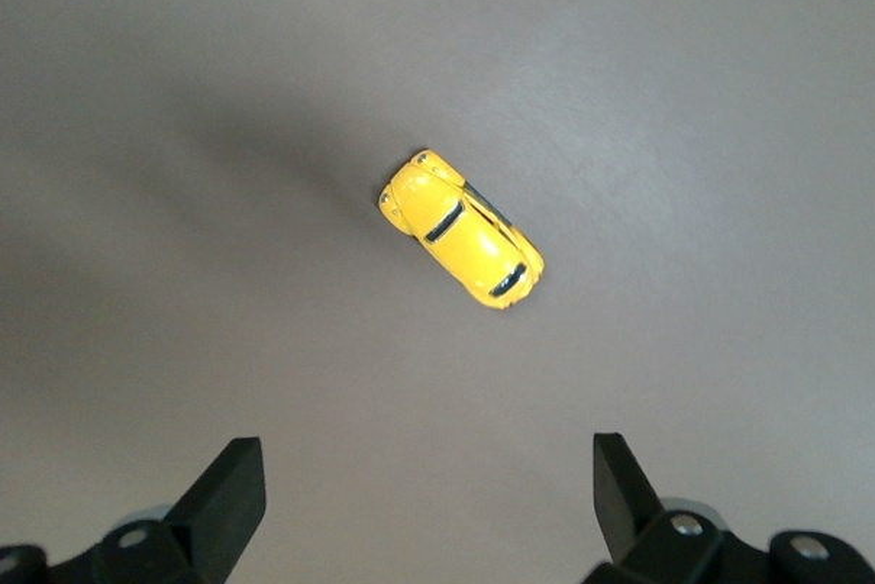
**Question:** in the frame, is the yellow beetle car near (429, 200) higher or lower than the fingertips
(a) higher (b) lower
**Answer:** (a)

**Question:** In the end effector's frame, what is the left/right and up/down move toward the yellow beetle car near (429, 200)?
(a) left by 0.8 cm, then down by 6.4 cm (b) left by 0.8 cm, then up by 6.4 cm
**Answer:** (b)

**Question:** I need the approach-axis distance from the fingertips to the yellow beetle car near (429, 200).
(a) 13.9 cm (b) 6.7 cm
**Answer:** (a)

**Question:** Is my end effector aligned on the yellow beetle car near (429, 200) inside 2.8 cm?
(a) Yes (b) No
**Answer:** (b)

